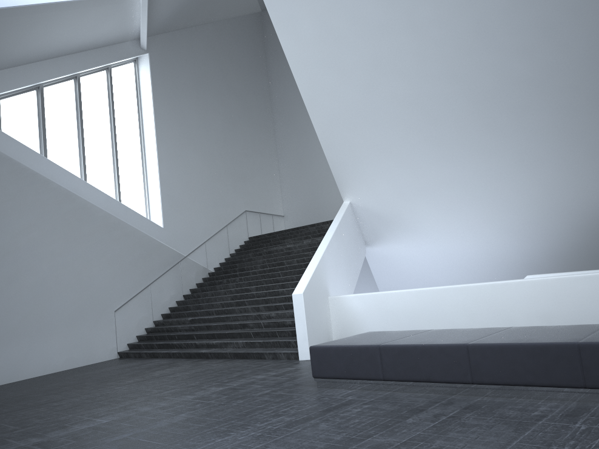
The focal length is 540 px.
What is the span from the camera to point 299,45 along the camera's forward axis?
1182 cm

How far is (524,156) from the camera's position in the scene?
36.7 ft

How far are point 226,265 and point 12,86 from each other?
916 centimetres

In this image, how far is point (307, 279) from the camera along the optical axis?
10943mm

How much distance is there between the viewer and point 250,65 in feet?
79.3

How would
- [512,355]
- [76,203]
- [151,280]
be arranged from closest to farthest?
1. [512,355]
2. [76,203]
3. [151,280]

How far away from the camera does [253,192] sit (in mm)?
22689

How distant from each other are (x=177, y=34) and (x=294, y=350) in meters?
13.6

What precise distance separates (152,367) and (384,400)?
23.0 feet

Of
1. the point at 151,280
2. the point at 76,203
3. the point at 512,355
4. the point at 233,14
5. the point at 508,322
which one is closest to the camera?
the point at 512,355

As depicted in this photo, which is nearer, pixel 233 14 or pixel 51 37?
pixel 51 37

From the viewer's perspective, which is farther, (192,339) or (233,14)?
(233,14)

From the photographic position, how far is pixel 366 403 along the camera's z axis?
20.1ft

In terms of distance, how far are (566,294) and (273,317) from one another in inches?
256

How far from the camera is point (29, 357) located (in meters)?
12.3

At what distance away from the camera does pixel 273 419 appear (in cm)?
589

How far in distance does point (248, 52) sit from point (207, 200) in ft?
27.6

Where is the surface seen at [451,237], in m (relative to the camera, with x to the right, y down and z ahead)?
(4.22, 0.37, 14.87)

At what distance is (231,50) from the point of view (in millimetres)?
22815

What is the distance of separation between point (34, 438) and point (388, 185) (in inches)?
409

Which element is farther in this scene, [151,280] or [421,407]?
[151,280]

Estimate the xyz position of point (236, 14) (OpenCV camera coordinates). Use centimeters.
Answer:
(-273, -915, 2336)

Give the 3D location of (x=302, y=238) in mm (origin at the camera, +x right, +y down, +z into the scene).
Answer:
(115, 478, 18431)
